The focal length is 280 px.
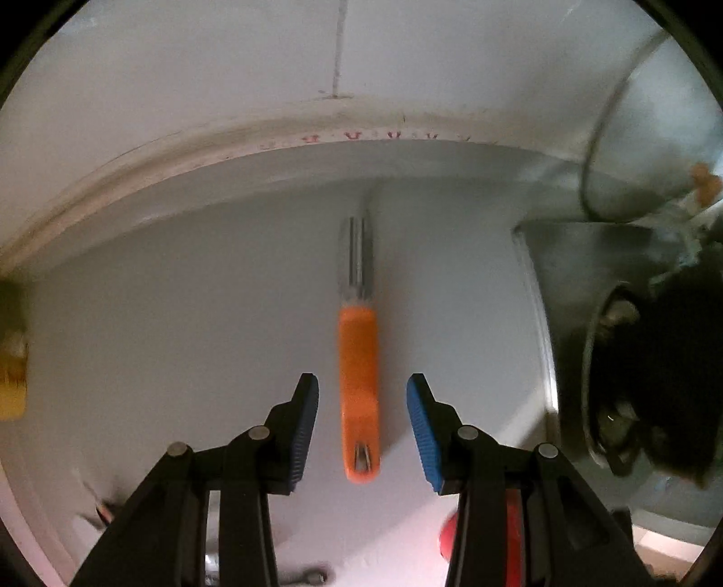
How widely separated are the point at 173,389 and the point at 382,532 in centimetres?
19.2

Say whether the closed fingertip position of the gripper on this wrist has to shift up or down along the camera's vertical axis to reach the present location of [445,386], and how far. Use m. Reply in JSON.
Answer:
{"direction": "down", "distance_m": 0.021}

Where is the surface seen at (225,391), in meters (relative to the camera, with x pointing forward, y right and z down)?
(0.170, -0.093, 0.057)

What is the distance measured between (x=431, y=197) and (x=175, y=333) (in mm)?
227

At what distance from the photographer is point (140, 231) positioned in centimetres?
17.3

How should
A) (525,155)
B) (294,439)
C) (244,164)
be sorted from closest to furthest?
(294,439)
(244,164)
(525,155)

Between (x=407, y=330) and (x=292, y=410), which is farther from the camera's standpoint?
(x=407, y=330)

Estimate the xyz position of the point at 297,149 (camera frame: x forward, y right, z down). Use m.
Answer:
(0.155, -0.041, -0.103)

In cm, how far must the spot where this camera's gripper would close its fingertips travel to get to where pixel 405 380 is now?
6.5

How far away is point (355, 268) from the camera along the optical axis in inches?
7.64

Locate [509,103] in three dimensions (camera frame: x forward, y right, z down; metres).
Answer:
(0.144, 0.112, -0.155)

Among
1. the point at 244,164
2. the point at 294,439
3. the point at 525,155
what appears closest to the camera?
the point at 294,439

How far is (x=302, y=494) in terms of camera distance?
0.536ft

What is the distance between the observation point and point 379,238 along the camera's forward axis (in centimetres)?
20.0

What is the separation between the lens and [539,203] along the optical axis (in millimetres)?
224

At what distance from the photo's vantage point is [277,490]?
68 millimetres

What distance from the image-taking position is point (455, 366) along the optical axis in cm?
19.2

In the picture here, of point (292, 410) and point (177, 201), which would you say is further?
point (177, 201)

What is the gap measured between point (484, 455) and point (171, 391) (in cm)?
20.1

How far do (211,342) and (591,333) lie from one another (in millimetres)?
328

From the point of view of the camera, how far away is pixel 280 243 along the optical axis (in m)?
0.190

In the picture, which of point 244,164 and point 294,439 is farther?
point 244,164

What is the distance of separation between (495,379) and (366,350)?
4.38 inches

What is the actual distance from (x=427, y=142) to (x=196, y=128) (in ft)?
0.520

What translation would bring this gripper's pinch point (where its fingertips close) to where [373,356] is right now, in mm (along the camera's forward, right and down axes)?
(32, 8, -7)

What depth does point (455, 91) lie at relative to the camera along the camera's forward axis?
13.7cm

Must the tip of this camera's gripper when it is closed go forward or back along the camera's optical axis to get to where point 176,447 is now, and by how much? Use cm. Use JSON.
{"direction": "back", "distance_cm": 6.5}
